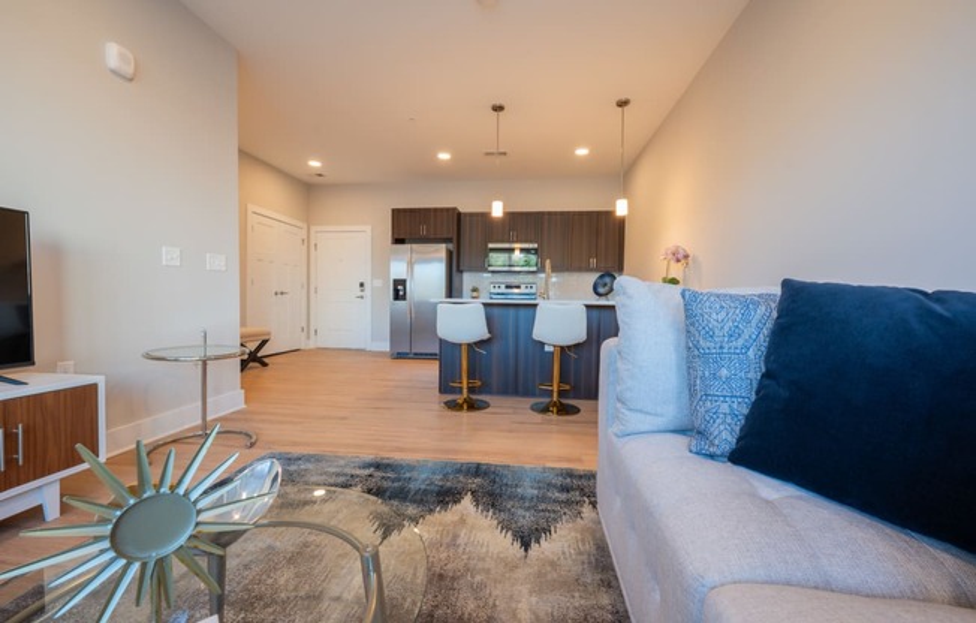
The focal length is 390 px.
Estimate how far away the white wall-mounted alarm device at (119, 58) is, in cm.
225.8
